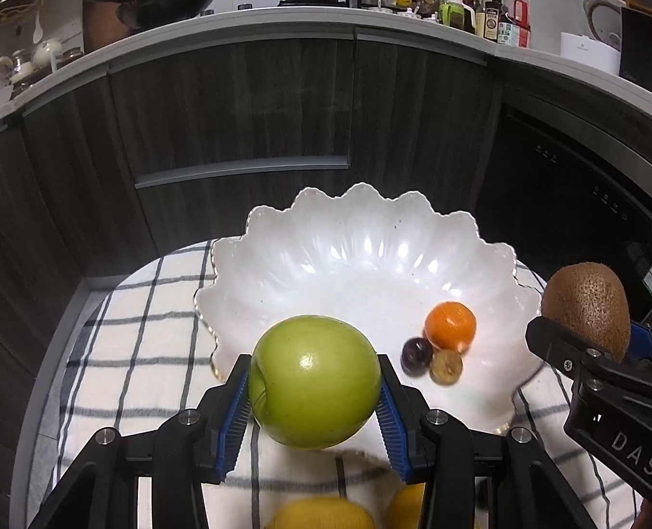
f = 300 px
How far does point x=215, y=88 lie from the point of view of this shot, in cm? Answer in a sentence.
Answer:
Looking through the camera, point x=215, y=88 is about 56.0 cm away.
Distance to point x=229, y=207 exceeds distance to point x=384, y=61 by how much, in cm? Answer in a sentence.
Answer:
Point x=229, y=207 sits deeper in the scene than point x=384, y=61, by 21.0 cm.
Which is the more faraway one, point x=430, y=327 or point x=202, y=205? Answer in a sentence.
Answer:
Looking at point x=430, y=327 and point x=202, y=205, the one further back is point x=202, y=205.
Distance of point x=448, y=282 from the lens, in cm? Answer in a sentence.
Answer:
From where the picture was taken, point x=448, y=282 is about 29.4 cm away.
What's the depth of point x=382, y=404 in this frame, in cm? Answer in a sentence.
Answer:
The photo places point x=382, y=404 at a depth of 8.9 cm.
